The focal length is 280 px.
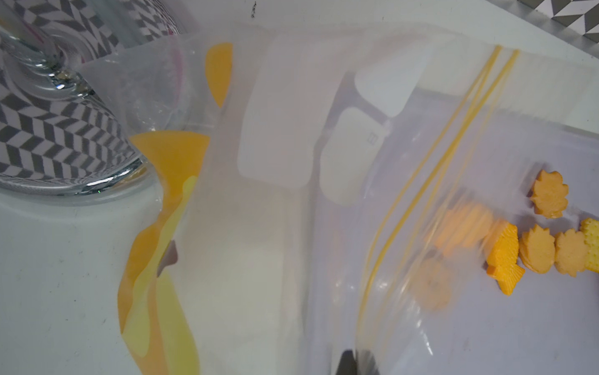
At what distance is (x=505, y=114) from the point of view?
26.2 cm

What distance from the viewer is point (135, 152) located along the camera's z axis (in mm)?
199

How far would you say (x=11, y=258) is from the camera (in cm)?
19.5

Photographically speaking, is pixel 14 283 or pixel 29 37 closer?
pixel 29 37

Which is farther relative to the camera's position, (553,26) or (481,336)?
(553,26)

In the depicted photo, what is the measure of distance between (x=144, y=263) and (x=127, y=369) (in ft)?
0.211

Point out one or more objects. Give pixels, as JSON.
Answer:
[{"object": "clear resealable bag", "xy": [267, 216]}]

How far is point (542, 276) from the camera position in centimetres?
24.0

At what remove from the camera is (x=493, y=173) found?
247mm

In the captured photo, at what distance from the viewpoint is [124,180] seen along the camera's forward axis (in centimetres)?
19.8

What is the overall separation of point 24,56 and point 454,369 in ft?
1.154

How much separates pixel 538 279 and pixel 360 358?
10.41 inches

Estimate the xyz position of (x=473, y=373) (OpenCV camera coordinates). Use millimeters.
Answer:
(151, 151, 219)

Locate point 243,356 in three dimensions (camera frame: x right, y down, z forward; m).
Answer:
(-0.037, 0.110, 0.197)

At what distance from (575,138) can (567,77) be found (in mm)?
71

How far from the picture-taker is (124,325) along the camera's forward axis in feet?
0.625

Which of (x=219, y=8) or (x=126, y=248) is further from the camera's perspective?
(x=219, y=8)

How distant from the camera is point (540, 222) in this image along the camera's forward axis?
24.1 centimetres
